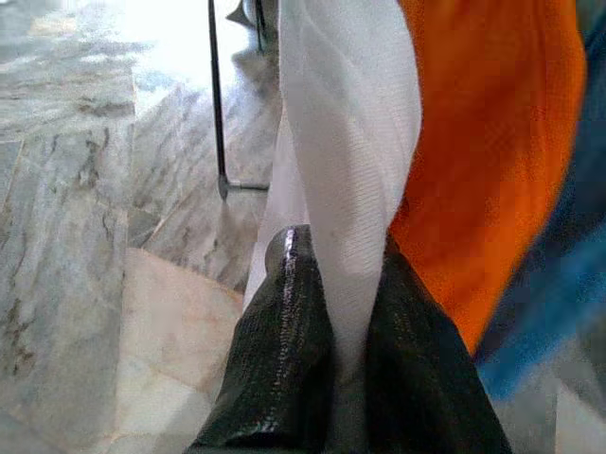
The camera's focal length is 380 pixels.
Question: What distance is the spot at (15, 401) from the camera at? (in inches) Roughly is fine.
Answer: 27 in.

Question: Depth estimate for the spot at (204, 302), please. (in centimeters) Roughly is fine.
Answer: 81 cm.

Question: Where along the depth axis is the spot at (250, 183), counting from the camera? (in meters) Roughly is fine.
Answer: 0.99 m.

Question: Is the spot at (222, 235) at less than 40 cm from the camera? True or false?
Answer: False.

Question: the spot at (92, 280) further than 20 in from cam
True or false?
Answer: True.

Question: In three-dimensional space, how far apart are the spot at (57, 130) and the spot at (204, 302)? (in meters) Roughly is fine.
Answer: 0.72 m.

